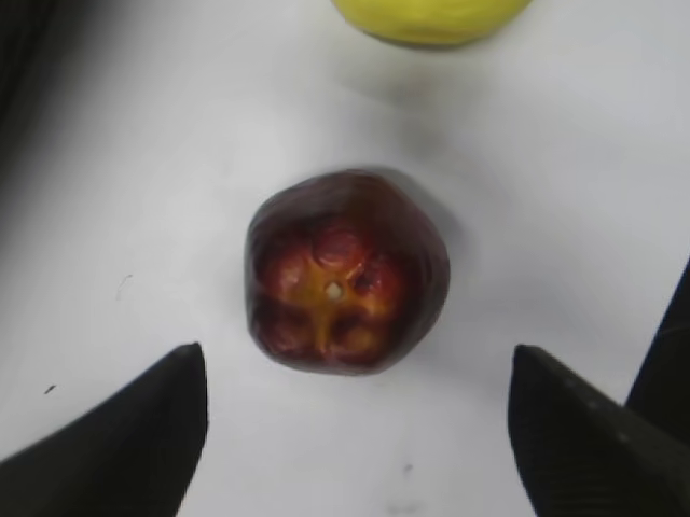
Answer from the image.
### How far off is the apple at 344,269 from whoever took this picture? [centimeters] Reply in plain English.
It's roughly 14.0 cm from the lens.

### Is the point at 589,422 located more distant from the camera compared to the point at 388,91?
no

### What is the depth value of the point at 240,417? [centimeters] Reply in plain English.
I'd say 21.9 cm.

